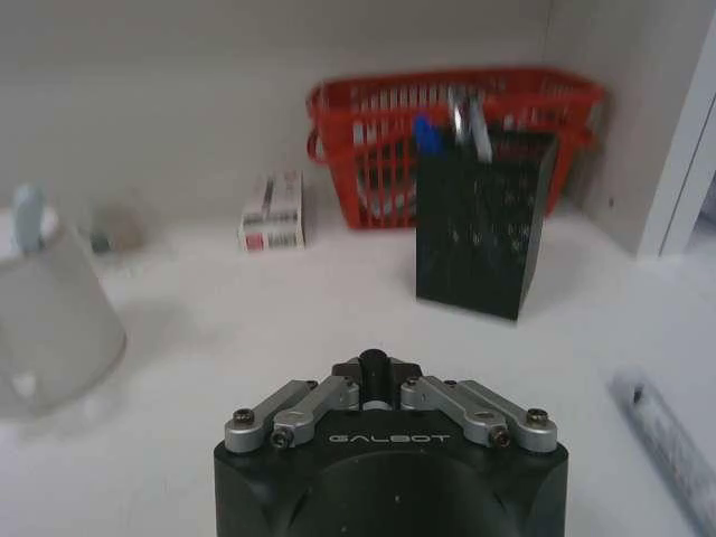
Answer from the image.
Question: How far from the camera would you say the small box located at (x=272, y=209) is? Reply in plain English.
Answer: I'd estimate 41.9 cm.

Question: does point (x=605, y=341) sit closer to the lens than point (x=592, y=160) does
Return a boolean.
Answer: true

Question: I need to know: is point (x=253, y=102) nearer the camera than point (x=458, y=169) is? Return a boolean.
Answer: false

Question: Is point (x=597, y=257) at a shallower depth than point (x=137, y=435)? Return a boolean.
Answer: false

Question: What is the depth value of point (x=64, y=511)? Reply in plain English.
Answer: That's 20.0 cm.

